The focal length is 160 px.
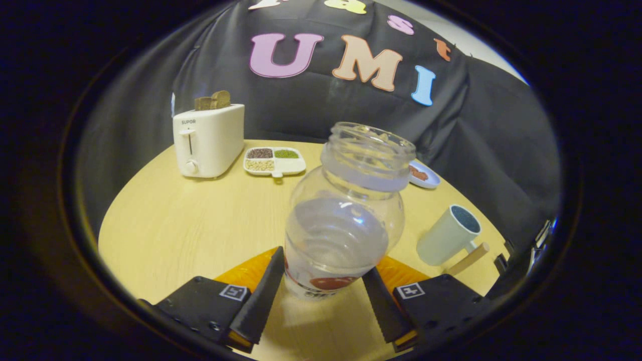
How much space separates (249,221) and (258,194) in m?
0.080

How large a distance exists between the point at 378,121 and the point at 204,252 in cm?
84.4

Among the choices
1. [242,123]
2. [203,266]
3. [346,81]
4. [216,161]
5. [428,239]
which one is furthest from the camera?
[346,81]

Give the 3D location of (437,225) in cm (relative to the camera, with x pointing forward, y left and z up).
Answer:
(21.2, -17.9, -7.1)

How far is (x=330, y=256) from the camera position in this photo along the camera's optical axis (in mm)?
78

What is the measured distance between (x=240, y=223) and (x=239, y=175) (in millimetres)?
158

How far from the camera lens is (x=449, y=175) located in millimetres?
859

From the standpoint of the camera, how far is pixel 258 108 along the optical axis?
1.842ft

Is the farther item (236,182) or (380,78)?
(380,78)

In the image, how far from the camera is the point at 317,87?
556 millimetres

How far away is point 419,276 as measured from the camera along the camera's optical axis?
84 millimetres

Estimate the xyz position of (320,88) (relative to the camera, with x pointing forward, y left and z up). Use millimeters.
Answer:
(564, 19, 463)

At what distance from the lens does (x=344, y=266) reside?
0.259ft

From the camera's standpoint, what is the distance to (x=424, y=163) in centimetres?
88.7

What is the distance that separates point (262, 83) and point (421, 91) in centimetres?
78.3

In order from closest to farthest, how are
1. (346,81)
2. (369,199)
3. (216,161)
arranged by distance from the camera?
(369,199) < (216,161) < (346,81)

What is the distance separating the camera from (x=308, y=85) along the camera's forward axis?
544 millimetres

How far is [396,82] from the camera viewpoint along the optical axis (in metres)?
0.585

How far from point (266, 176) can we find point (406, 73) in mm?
847

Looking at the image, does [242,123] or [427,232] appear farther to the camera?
[242,123]

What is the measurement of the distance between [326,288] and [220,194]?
0.280m

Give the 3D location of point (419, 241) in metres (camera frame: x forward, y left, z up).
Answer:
(0.247, -0.171, -0.113)

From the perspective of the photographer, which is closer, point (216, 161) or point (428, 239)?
point (428, 239)
